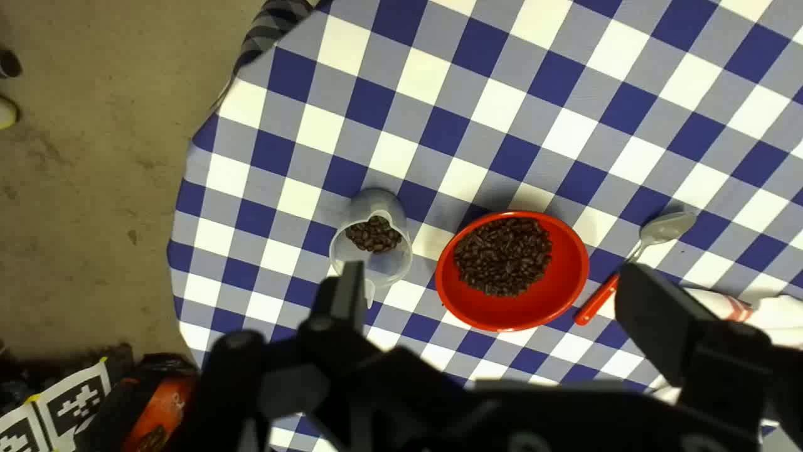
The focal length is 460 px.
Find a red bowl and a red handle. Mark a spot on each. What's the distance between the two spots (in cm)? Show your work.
Red bowl: at (489, 312), depth: about 55.1 cm
Red handle: at (586, 312), depth: about 58.1 cm
Gap across the image: about 12.9 cm
Depth gap = 58.1 - 55.1 = 3.0 cm
Straight-line distance = sqrt(gap across the image^2 + depth gap^2) = sqrt(12.9^2 + 3.0^2) = 13.2 cm
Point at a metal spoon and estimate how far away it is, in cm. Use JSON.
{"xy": [665, 230], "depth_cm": 50.8}
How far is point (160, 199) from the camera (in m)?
1.384
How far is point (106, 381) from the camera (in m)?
1.719
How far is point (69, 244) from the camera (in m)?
1.461
